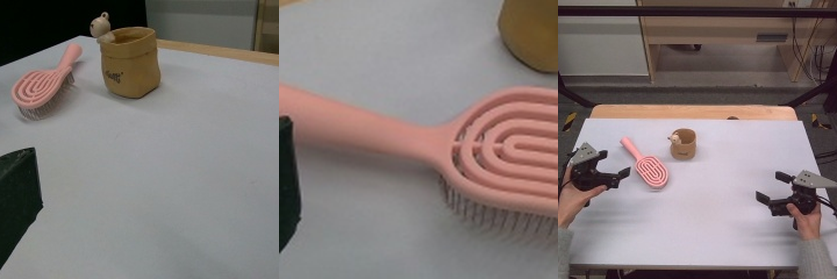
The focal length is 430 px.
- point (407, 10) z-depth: 13.0 inches.
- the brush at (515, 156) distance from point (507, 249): 1.7 inches.
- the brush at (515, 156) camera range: 7.7 inches.
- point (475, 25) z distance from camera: 12.4 inches.
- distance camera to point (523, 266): 7.7 inches.
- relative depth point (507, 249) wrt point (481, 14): -4.9 inches.
